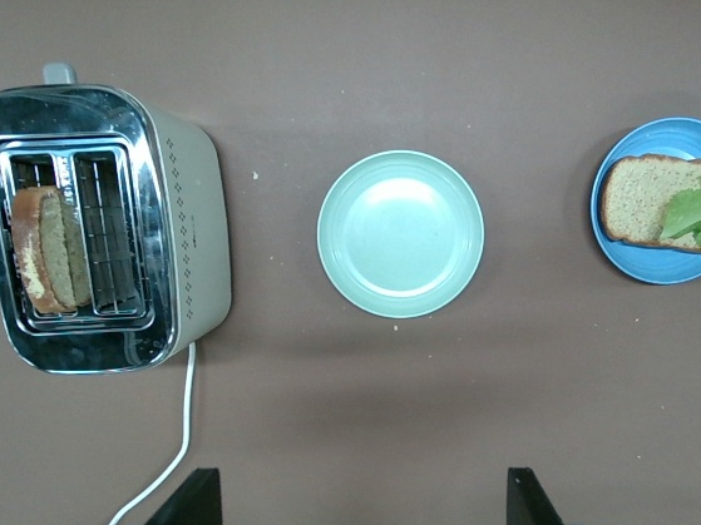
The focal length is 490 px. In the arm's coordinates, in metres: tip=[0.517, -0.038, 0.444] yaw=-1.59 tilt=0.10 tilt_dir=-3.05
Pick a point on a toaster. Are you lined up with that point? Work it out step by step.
Toaster: pixel (134, 171)
Where the gripper would land: (384, 279)
Gap right in the picture ≈ -0.203 m
Gap up in the picture ≈ 0.124 m
Picture right, in the arm's axes = (cos(yaw), sin(yaw)) = (cos(-1.59), sin(-1.59)) = (-0.019, -1.000)
Picture up, in the arm's axes = (-sin(yaw), cos(yaw)) = (1.000, -0.019)
Move = gap right * picture right + gap up * picture up = -0.203 * (-0.019, -1.000) + 0.124 * (1.000, -0.019) = (0.128, 0.201) m
New position = tip + move = (0.517, -0.038) + (0.128, 0.201) = (0.645, 0.163) m
Distance to move = sqrt(0.128^2 + 0.201^2) = 0.238 m
Lined up (within 0.02 m)? 0.238 >= 0.02, so no
